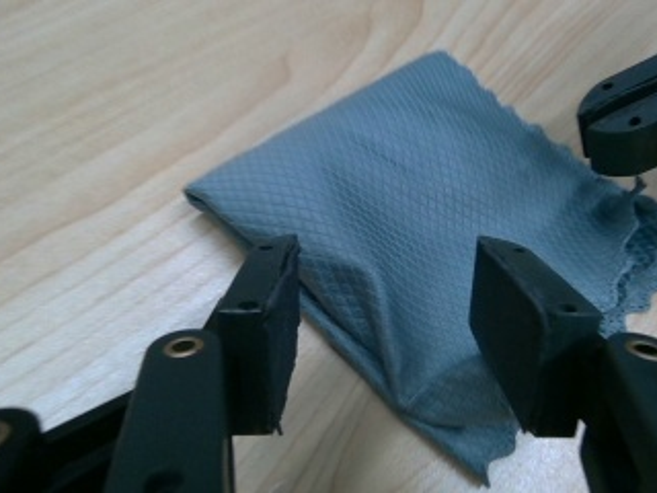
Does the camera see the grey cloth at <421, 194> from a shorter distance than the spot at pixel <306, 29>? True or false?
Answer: true
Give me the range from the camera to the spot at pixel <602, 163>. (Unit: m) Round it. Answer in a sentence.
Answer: The spot at pixel <602, 163> lies at roughly 0.13m from the camera.
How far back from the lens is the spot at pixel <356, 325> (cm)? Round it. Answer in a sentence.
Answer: The range from the camera to the spot at pixel <356, 325> is 13cm.
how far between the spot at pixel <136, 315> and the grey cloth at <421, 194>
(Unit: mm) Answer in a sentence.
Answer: The spot at pixel <136, 315> and the grey cloth at <421, 194> sit about 93mm from each other.
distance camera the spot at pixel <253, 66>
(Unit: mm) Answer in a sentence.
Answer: The spot at pixel <253, 66> appears at a camera distance of 181mm.
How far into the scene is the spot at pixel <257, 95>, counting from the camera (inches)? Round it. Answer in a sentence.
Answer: The z-distance from the camera to the spot at pixel <257, 95> is 7in.
